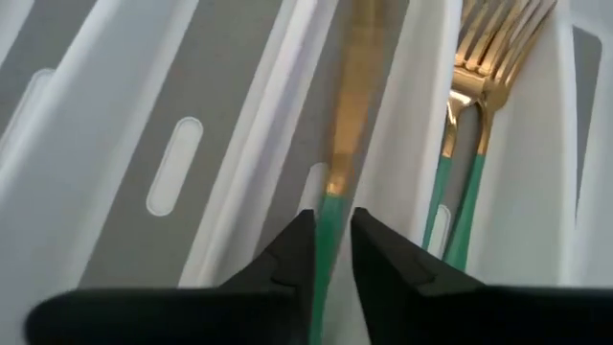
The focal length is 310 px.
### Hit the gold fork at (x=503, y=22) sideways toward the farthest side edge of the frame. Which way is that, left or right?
Left

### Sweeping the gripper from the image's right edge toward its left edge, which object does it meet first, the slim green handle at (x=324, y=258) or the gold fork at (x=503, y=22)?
The gold fork

